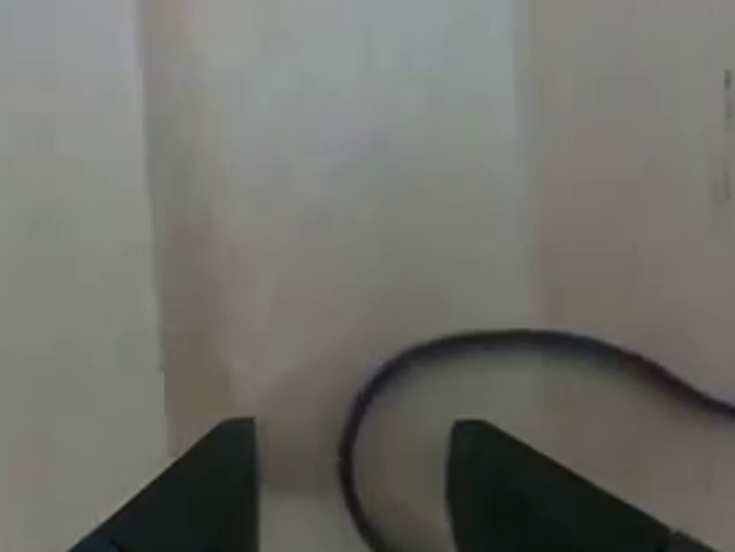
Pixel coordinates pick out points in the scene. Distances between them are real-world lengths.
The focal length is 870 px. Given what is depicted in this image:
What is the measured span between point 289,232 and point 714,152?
0.178 ft

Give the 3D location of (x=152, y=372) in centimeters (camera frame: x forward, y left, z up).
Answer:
(10.6, 2.7, -1.2)

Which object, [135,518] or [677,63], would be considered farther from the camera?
[677,63]

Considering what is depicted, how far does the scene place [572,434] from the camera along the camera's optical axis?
11.3 centimetres

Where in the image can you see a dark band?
(679, 394)

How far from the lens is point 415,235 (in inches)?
4.33

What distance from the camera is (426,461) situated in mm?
111

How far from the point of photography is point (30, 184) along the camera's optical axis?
0.342ft

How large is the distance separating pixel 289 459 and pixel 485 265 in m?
0.034

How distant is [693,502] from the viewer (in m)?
0.115

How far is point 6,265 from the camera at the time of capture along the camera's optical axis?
0.104 metres

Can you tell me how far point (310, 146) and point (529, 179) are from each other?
0.090 ft

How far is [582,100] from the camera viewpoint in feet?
0.367

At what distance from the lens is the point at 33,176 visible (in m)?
0.104

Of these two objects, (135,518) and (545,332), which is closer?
(135,518)

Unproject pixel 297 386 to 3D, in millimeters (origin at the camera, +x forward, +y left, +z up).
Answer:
(109, 9, -14)

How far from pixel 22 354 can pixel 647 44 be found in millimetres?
87

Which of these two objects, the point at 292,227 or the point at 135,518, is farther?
the point at 292,227
